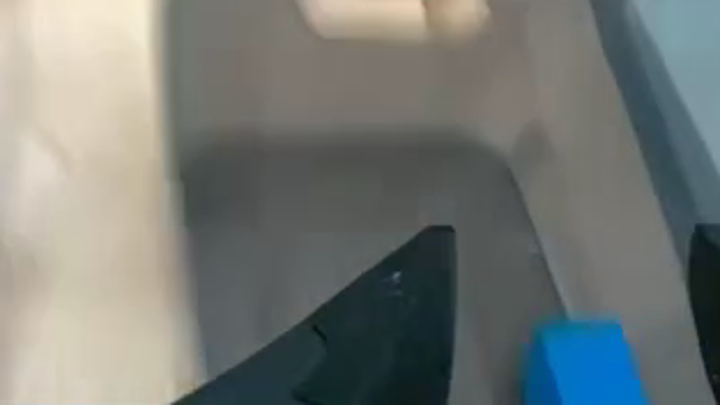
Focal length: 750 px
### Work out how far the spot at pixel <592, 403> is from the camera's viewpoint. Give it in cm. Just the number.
20.8

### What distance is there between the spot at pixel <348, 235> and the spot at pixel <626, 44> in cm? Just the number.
17.8

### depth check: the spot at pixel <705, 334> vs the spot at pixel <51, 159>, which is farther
spot at pixel <51, 159>

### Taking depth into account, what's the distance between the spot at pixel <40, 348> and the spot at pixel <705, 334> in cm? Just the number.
16.7

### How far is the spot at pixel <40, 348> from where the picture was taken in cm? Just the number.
20.5

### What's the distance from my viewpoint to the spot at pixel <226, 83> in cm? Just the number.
26.0

